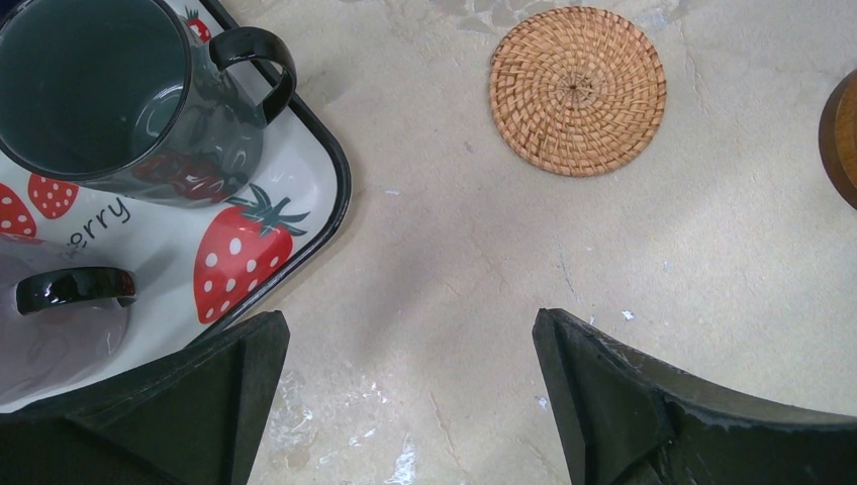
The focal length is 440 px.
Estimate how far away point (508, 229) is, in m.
0.26
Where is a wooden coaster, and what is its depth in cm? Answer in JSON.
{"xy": [834, 125], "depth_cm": 25.2}
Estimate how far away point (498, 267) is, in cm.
25.8
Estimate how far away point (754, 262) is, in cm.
25.4
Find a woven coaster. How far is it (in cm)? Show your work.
Position in the image: (578, 83)
Edges: (489, 91), (665, 91)
Size in pixels = 665 - 489 = 176 px
Real size ≈ 10.6 cm
Depth = focal length × real size / size in pixels = 440 × 10.6 / 176 = 26.5 cm
